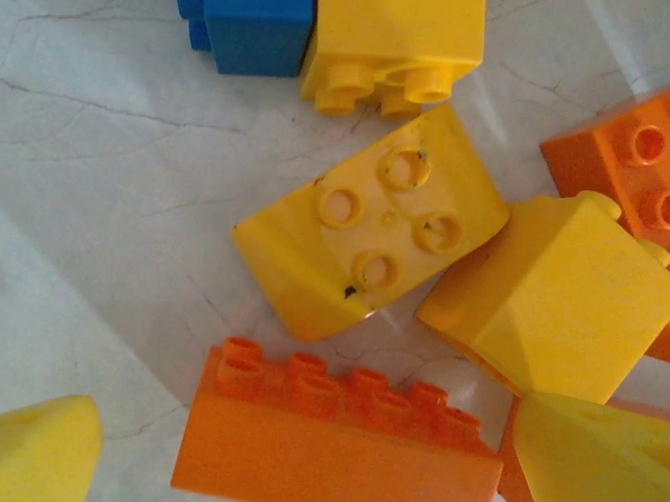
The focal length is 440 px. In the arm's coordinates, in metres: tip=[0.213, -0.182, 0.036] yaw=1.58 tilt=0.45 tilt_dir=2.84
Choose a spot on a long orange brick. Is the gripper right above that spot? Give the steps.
Long orange brick: at (332, 454)
Going straight down, the gripper lands at: (307, 418)
Gap right in the picture ≈ 0.003 m
Gap up in the picture ≈ -0.003 m
Picture right, in the arm's axes = (cos(yaw), sin(yaw)) = (cos(1.58), sin(1.58)) = (-0.009, 1.000)
Picture up, in the arm's axes = (-sin(yaw), cos(yaw)) = (-1.000, -0.009)
Move = gap right × picture right + gap up × picture up = 0.003 × (-0.009, 1.000) + (-0.003) × (-1.000, -0.009) = (0.003, 0.003) m
Target = tip + move = (0.213, -0.182) + (0.003, 0.003) = (0.216, -0.179) m
Distance to move = √(0.003² + 0.003²) = 0.004 m
Lined up (within 0.02 m)? 0.004 < 0.02, so yes
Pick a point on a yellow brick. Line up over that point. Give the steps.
Yellow brick: at (372, 239)
Going straight down, the gripper lands at: (307, 418)
Gap right in the picture ≈ 0.014 m
Gap up in the picture ≈ 0.038 m
Picture right, in the arm's axes = (cos(yaw), sin(yaw)) = (cos(1.58), sin(1.58)) = (-0.009, 1.000)
Picture up, in the arm's axes = (-sin(yaw), cos(yaw)) = (-1.000, -0.009)
Move = gap right × picture right + gap up × picture up = 0.014 × (-0.009, 1.000) + 0.038 × (-1.000, -0.009) = (-0.038, 0.014) m
Target = tip + move = (0.213, -0.182) + (-0.038, 0.014) = (0.175, -0.168) m
Distance to move = √((-0.038)² + 0.014²) = 0.040 m
Already lined up (within 0.02 m)? 0.040 ≥ 0.02, so no
